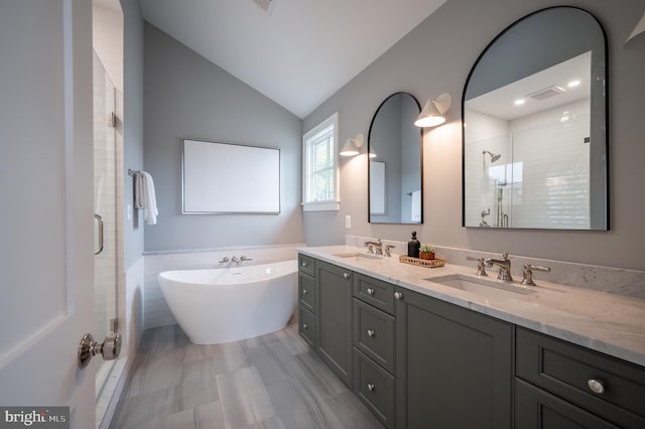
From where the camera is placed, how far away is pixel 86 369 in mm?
617

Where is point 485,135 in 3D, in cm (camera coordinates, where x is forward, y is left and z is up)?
(156, -95, 46)

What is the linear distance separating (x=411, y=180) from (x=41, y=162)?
6.52 ft

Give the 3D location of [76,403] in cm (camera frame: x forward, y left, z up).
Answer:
(55, 51, -39)

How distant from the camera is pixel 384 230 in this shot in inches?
92.5

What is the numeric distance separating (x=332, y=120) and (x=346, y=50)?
30.3 inches

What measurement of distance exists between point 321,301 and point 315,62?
90.0 inches

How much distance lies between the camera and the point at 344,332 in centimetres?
184

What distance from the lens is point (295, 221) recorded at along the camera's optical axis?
12.5ft

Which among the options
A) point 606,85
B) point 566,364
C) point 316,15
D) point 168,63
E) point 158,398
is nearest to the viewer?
point 566,364

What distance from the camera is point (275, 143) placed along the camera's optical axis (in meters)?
3.64

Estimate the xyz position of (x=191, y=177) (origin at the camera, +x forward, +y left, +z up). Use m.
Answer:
(3.14, 1.53, 0.43)

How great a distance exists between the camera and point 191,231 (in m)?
3.17

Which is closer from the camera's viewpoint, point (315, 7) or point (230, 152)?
point (315, 7)

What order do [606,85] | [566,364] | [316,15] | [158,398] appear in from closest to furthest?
[566,364], [606,85], [158,398], [316,15]

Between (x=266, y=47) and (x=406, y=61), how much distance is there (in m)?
1.47

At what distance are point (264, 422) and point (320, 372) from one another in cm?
59

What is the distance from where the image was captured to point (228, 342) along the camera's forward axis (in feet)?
8.38

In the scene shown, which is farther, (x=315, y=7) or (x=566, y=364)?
(x=315, y=7)

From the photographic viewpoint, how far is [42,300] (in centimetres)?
46

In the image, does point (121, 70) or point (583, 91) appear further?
point (121, 70)

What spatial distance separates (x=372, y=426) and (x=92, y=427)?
4.62 feet

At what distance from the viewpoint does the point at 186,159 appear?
3.11 meters
